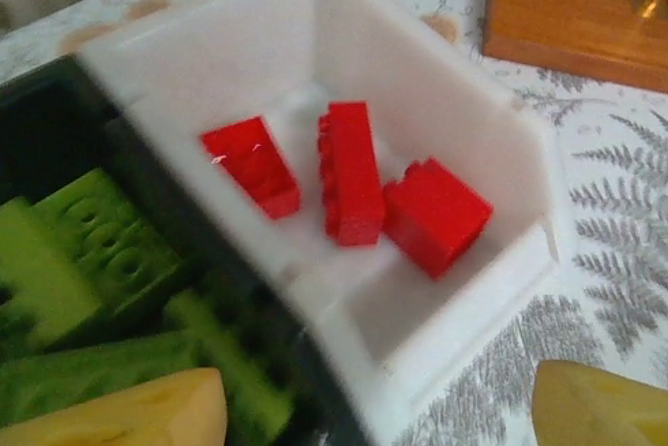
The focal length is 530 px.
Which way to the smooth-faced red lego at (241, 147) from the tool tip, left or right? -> left
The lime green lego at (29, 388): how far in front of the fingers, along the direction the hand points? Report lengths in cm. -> 6.0
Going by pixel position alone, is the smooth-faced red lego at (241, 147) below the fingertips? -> no
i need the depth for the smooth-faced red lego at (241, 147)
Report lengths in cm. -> 24.5
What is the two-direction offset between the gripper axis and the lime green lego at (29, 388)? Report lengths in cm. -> 11.5 to the left, then 6.2 down
